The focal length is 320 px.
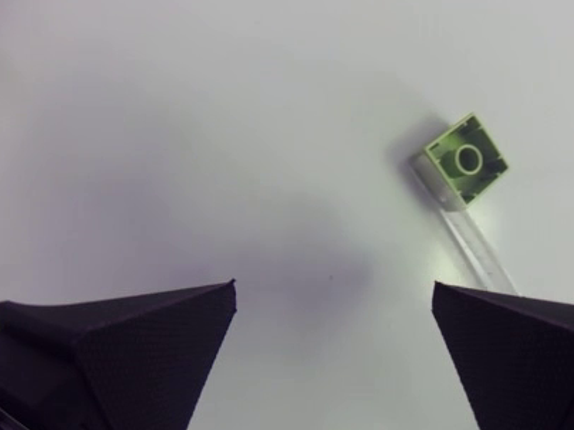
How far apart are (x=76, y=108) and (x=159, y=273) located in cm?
11.6

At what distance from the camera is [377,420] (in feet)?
0.48

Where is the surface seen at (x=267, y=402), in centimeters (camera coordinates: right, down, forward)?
(-1.4, 9.9, 15.2)

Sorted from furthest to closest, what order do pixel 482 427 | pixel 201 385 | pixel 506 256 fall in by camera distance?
1. pixel 506 256
2. pixel 201 385
3. pixel 482 427

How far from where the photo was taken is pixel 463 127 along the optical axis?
0.13 meters

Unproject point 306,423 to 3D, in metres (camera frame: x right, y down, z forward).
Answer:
(0.006, 0.114, 0.150)

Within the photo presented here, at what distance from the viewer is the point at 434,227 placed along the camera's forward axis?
14.6 cm

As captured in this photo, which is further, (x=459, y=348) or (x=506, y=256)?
(x=506, y=256)

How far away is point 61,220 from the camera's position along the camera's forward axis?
16.2 cm

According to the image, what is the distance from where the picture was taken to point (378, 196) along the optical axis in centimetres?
14.8

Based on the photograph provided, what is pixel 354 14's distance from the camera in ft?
0.49

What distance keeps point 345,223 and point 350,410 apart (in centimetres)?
10.2

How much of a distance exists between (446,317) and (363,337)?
6.6cm

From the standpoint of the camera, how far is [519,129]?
0.14m

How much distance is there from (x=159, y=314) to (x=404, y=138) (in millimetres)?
132

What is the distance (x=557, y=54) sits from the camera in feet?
0.45

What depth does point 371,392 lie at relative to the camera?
0.15 meters

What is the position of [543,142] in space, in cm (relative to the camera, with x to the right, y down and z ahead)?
(14.6, -4.2, 14.0)

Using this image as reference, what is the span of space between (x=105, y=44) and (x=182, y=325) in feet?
0.60

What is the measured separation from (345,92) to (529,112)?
0.11 m

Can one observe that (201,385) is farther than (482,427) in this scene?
Yes

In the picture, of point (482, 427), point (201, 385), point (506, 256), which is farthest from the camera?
point (506, 256)

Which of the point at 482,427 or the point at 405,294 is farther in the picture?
the point at 405,294
